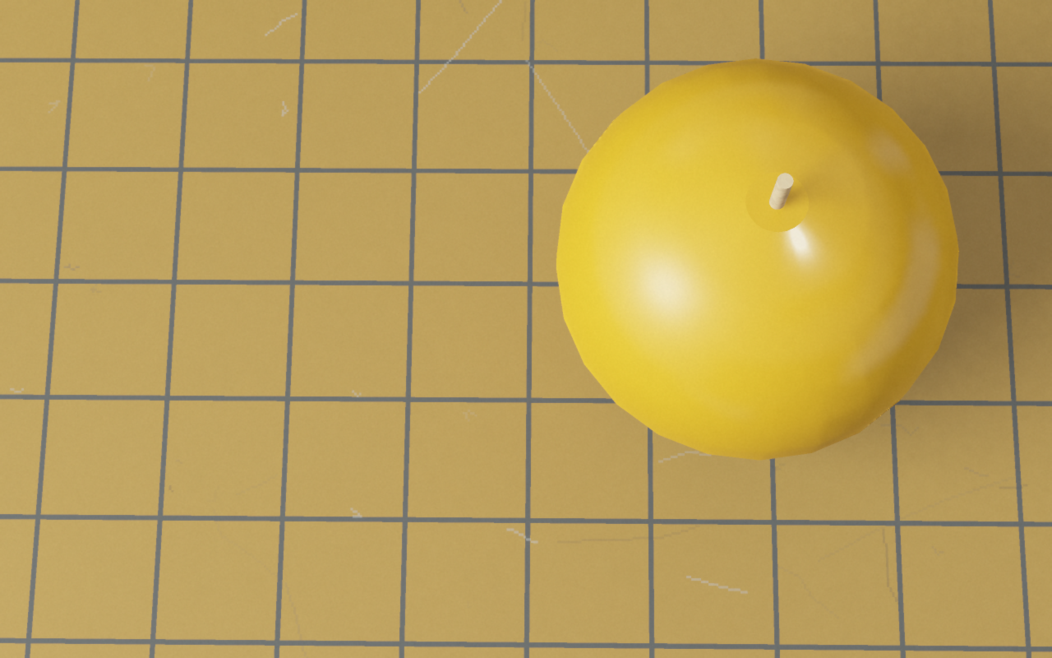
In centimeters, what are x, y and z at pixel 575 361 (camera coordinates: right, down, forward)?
(1.0, 0.6, 35.0)

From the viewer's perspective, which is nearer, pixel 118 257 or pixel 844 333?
pixel 844 333

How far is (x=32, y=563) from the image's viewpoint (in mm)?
342

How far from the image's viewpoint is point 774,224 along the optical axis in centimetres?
28.9

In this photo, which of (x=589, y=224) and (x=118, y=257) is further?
(x=118, y=257)

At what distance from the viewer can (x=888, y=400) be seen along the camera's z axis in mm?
307

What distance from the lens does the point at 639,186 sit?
29.7 centimetres

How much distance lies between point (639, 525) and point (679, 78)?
3.33 inches

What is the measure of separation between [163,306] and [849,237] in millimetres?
137

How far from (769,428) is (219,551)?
4.27 inches

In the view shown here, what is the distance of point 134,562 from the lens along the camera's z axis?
0.341 m

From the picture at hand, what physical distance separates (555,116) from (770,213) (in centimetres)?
8.3

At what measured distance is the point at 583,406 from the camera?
34.8 centimetres

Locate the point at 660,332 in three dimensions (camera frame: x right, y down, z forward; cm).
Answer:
(2.2, 0.1, 29.5)

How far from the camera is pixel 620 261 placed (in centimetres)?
29.8

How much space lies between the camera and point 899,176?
29.7 cm

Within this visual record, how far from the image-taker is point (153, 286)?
0.355 meters

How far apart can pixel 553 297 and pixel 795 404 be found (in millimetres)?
71

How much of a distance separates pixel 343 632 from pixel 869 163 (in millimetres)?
129

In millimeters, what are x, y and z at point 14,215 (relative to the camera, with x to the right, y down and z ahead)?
(-100, -22, 359)

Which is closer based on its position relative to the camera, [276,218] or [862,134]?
[862,134]
